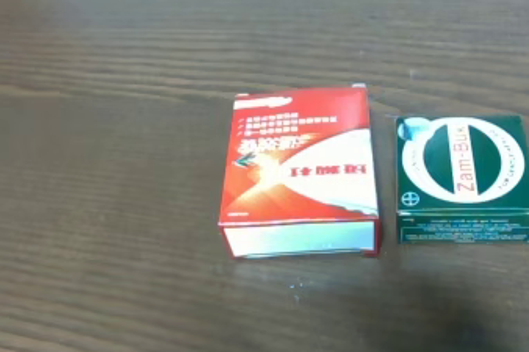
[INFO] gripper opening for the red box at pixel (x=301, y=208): 69 mm
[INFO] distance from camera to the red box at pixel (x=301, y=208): 226 mm
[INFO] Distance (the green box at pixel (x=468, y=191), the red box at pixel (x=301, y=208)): 75 mm
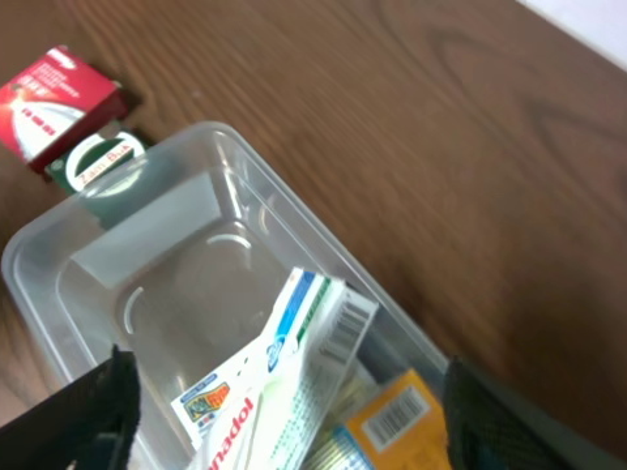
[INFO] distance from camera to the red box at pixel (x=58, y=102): 313 mm
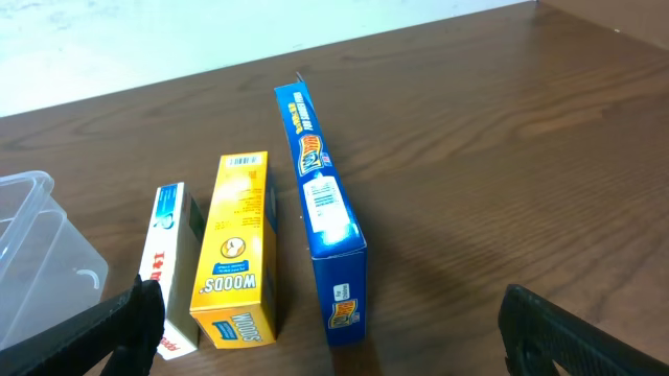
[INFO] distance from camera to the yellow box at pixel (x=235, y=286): 198 mm
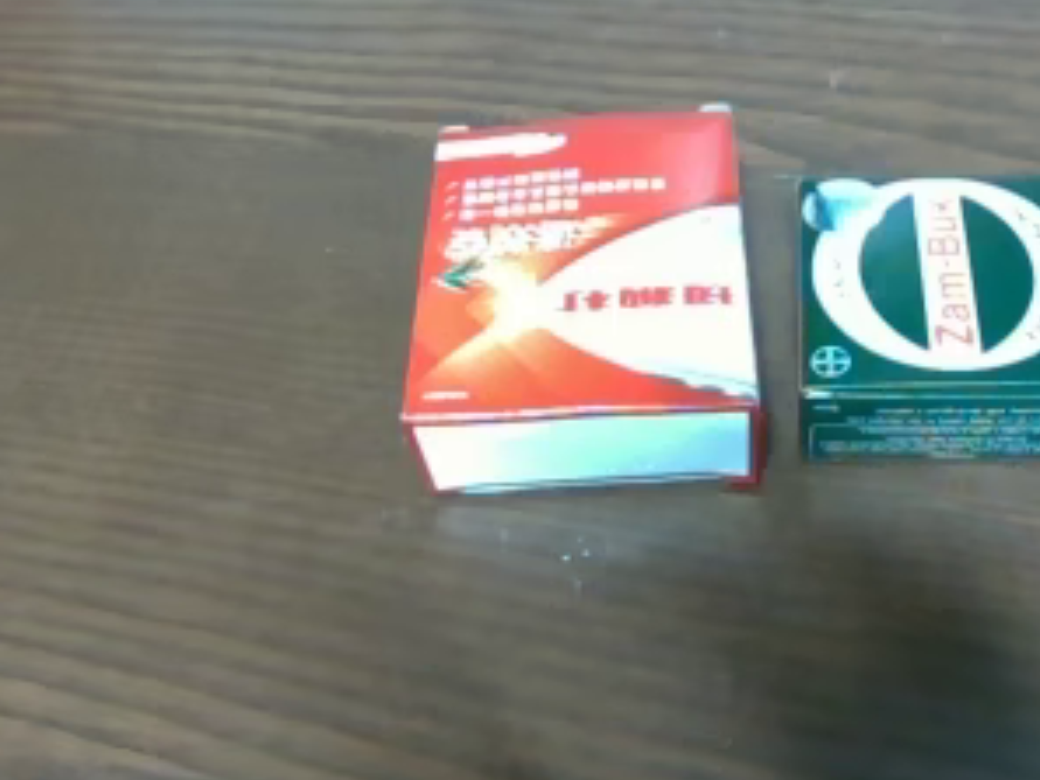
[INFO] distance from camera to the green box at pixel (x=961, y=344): 226 mm
